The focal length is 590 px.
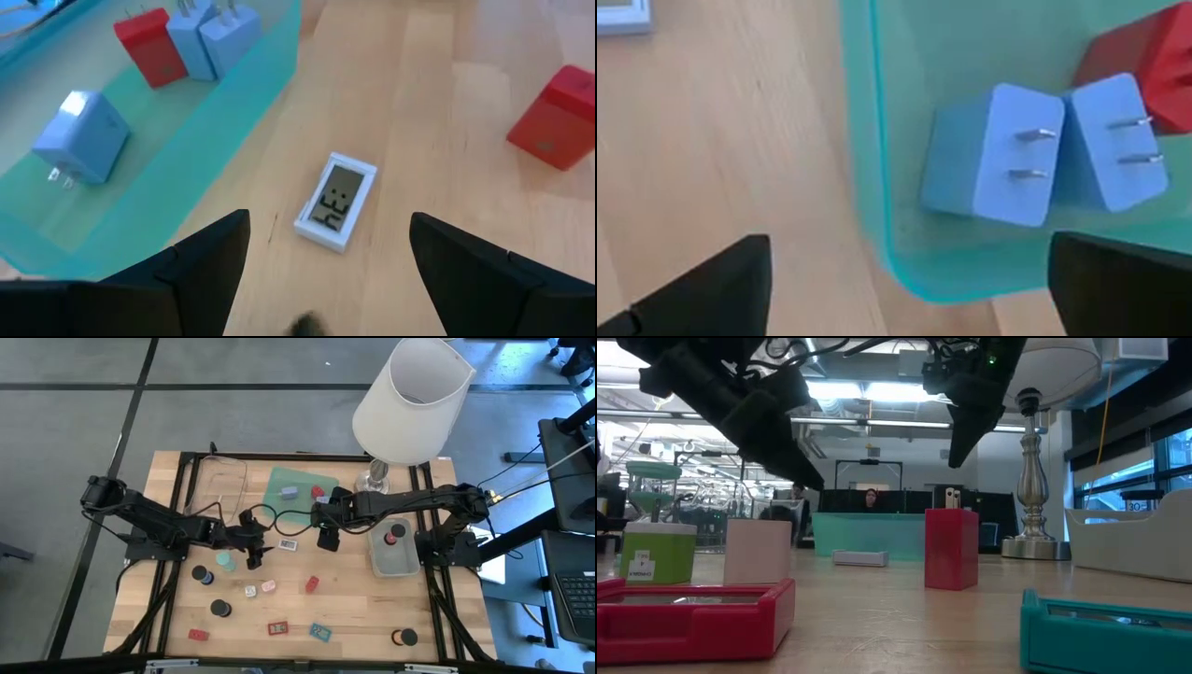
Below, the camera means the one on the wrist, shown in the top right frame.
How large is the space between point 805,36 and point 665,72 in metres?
0.057

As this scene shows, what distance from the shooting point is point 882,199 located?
0.609ft

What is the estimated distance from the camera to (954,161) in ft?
0.725

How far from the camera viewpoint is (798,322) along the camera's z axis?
0.236 m

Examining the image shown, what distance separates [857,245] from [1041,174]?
8.4 centimetres

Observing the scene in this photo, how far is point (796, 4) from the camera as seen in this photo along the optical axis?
24.0 cm

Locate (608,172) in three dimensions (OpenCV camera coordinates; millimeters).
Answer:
(-108, 2, 218)

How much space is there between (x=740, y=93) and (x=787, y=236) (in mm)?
60

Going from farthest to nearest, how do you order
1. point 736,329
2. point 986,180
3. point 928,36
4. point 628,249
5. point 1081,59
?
1. point 1081,59
2. point 928,36
3. point 628,249
4. point 986,180
5. point 736,329

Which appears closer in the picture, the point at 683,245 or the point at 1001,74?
the point at 683,245

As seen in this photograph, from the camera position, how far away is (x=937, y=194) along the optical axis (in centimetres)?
23.2

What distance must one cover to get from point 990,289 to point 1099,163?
0.202 ft

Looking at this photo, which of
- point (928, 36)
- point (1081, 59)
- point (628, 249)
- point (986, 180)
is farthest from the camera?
point (1081, 59)

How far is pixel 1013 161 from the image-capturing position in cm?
20.1

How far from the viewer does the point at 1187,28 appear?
0.222 meters

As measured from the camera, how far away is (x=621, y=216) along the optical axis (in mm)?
218

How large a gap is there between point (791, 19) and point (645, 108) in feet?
0.222

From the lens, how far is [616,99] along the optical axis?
21.9 cm

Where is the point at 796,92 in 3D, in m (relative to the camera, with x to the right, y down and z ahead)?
(-0.040, -0.031, 0.239)

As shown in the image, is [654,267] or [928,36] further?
[928,36]

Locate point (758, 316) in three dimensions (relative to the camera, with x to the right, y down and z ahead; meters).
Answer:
(-0.022, 0.024, 0.095)

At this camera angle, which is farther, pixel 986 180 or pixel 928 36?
pixel 928 36

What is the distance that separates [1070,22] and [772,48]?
13.7 cm
